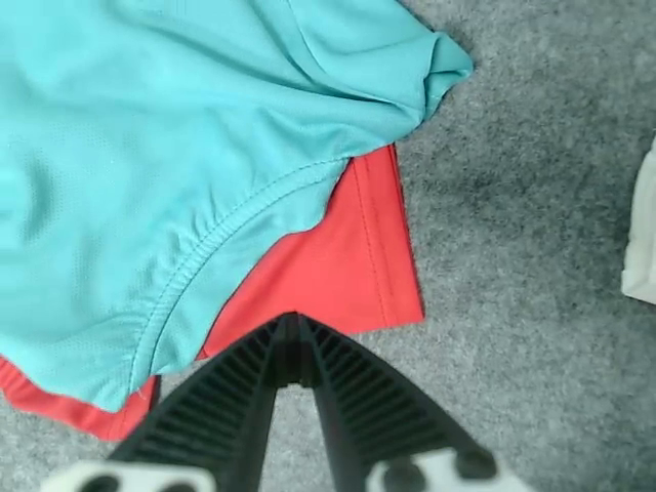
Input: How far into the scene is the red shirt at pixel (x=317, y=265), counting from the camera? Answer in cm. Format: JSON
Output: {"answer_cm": 21.3}
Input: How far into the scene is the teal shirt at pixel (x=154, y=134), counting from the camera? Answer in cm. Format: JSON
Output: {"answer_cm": 20.6}
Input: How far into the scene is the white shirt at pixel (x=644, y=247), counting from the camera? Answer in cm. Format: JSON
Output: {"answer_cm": 18.9}
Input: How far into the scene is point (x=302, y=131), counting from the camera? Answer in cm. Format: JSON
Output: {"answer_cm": 19.7}
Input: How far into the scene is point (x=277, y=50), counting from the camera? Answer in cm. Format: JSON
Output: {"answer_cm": 19.2}
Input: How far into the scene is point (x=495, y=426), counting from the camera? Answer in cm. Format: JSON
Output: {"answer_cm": 20.9}
